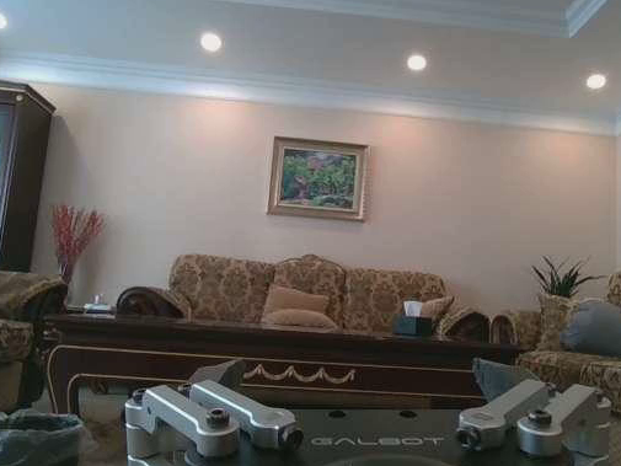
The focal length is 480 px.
**Would you say pixel x=76, y=162 sits under 30ft away from the camera? Write 1 for yes and 0 for no.**
1

**Of pixel x=293, y=106 and pixel x=295, y=351, which one is farther from the camera?**
Seen from the camera, of pixel x=295, y=351 and pixel x=293, y=106 the further one is pixel x=293, y=106.

**Which is nearer in depth, pixel x=224, y=220 or pixel x=51, y=383?**
Out of pixel x=224, y=220 and pixel x=51, y=383, closest to the camera is pixel x=51, y=383.

**the depth at pixel x=403, y=27? Round it.**
Measured from the camera, pixel x=403, y=27 is 11ft away.

**So how far away from us is pixel x=593, y=3 in this picture? Round it.**
The estimated depth of pixel x=593, y=3 from the camera is 10ft.

